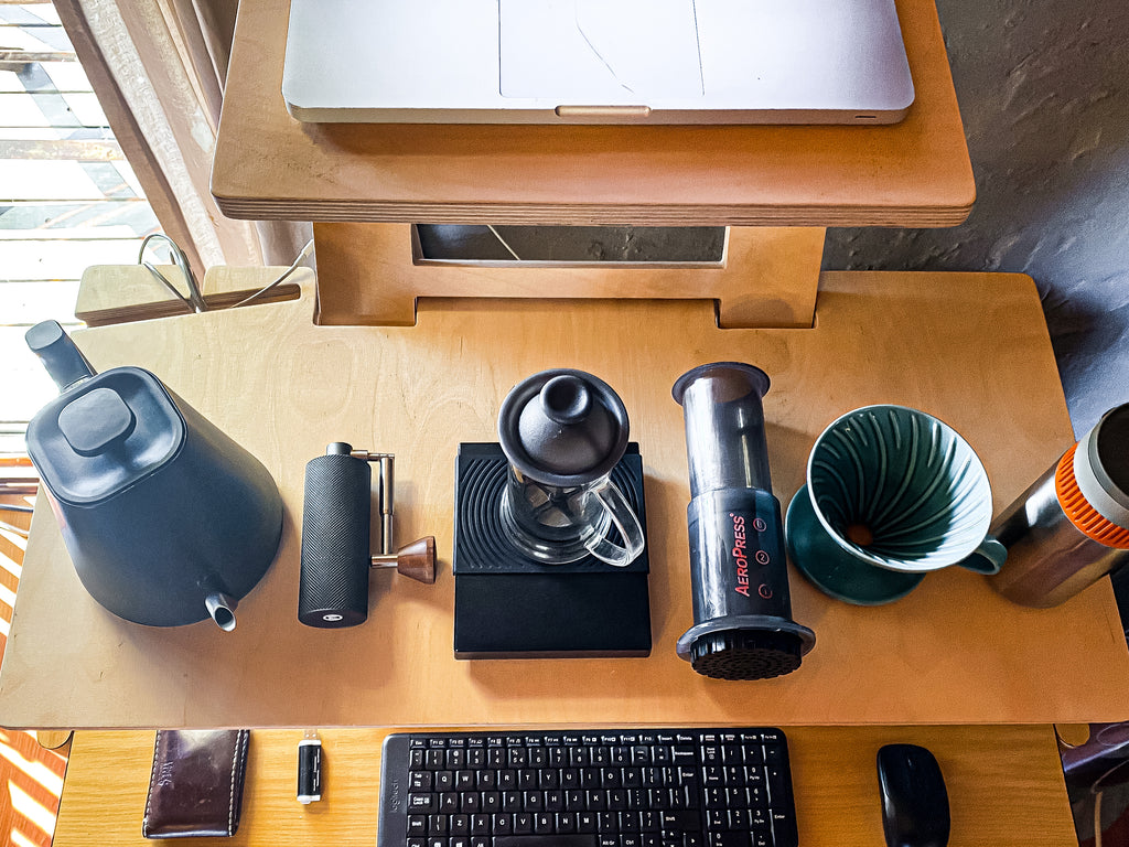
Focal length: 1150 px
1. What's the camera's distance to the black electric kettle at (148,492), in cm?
68.6 centimetres or so.
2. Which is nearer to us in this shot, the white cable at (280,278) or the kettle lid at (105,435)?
The kettle lid is closest.
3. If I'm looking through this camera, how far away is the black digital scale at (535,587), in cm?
Somewhere near 80.2 centimetres.
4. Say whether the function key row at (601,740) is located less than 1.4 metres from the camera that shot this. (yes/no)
Yes.
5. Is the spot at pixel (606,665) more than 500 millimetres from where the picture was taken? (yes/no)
Yes.
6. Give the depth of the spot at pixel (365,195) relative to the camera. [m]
Somewhere near 0.724 metres.
